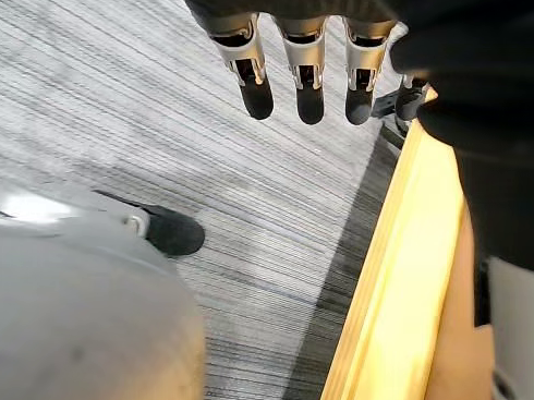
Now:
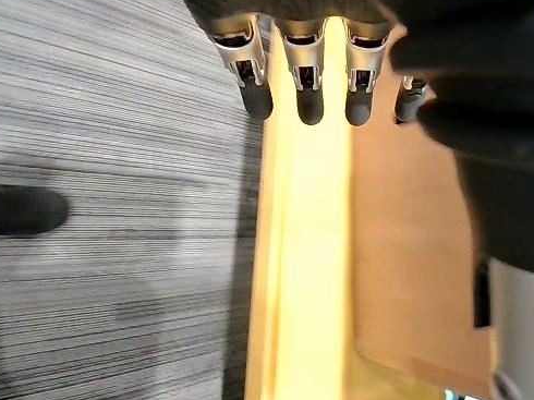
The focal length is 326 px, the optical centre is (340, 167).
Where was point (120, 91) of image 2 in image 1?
[259, 145]
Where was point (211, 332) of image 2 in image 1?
[264, 385]
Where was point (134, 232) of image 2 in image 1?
[233, 268]
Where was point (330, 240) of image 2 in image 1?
[404, 333]
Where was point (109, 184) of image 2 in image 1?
[228, 220]
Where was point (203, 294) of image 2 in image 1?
[268, 344]
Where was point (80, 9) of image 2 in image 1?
hidden
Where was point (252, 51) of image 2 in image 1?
on the gripper
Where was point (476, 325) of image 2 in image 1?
on the gripper
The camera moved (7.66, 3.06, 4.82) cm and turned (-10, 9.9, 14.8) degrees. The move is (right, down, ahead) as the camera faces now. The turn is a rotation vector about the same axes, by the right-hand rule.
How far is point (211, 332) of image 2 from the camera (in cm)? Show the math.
Same point in image 1: (264, 385)
Lens distortion: small
Corrected for the turn = (264, 385) rotated by (10, -9.9, -14.8) degrees = (262, 335)
Parallax in x = 262 - 211 = 51 px
Pixels from centre = 262 - 340 = -78 px
Depth = (focal length · move right - pixels from centre · move ahead) / parallax = (326 · 7.66 - (-78) · 4.82) / 51 = (2497.16 - (-375.96)) / 51 = 2873.12 / 51 = 56.3 cm
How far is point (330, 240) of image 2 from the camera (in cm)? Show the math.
Same point in image 1: (404, 333)
Lens distortion: small
Corrected for the turn = (404, 333) rotated by (10, -9.9, -14.8) degrees = (375, 251)
Parallax in x = 375 - 330 = 45 px
Pixels from centre = 375 - 340 = 35 px
Depth = (focal length · move right - pixels from centre · move ahead) / parallax = (326 · 7.66 - 35 · 4.82) / 45 = (2497.16 - 168.7) / 45 = 2328.46 / 45 = 51.7 cm
